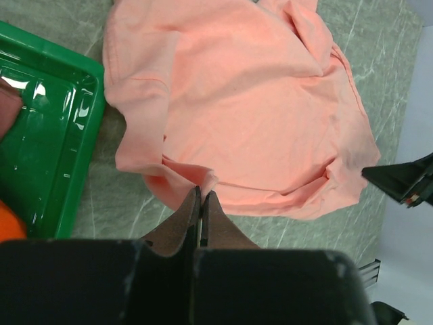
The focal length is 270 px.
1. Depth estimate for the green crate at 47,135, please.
Roughly 24.3 cm.
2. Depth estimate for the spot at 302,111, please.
Roughly 46.0 cm.
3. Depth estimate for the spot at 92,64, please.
Roughly 20.7 cm.
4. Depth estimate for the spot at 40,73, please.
Roughly 23.2 cm.
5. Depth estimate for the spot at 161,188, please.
Roughly 19.3 cm.
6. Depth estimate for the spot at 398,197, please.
Roughly 43.9 cm.
